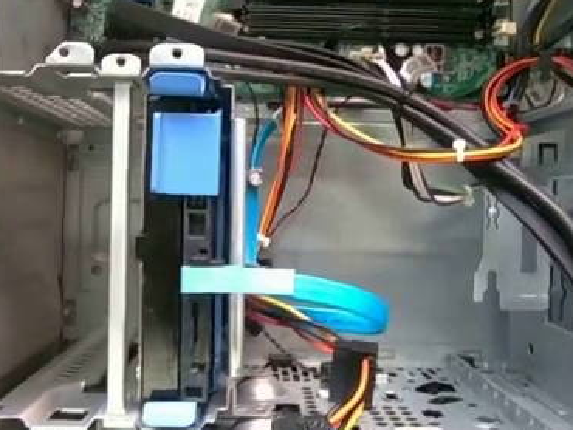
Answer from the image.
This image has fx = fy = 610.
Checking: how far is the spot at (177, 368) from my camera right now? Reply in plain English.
Around 19.8 cm.
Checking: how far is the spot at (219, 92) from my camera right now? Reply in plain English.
Around 20.8 cm.
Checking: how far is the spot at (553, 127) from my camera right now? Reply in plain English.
Around 29.8 cm.
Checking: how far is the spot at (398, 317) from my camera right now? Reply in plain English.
Around 35.8 cm.
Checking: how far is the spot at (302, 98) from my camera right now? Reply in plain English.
Around 28.3 cm.
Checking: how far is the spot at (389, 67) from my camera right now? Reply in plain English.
Around 30.2 cm.
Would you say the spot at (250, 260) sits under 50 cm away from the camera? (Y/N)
Y.
